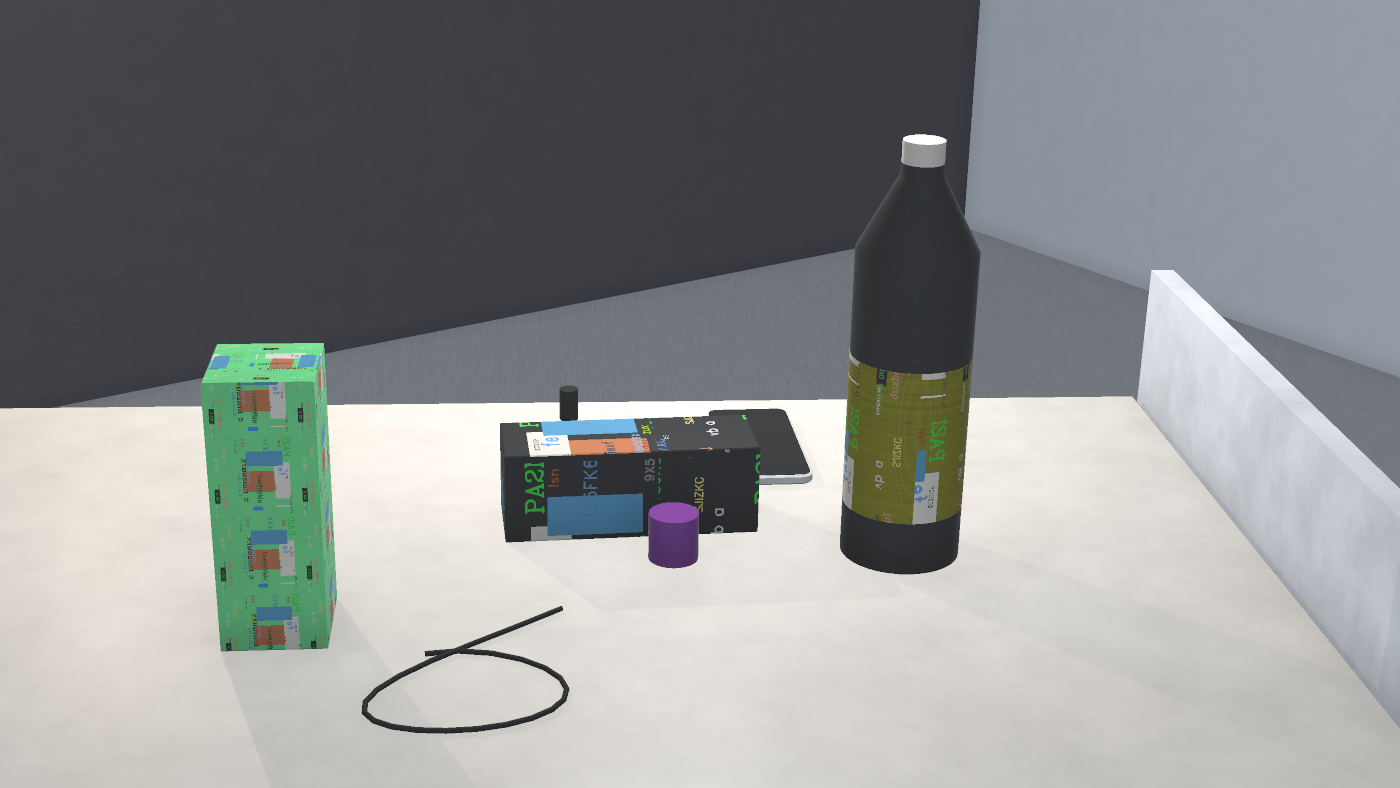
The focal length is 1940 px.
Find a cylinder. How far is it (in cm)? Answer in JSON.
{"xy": [673, 535], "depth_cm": 139.7}
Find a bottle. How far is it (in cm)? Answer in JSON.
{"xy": [910, 372], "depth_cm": 135.0}
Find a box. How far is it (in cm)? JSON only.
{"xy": [270, 495], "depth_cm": 124.0}
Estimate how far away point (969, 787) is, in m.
1.142
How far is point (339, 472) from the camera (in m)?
1.557
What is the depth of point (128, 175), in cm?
370.0
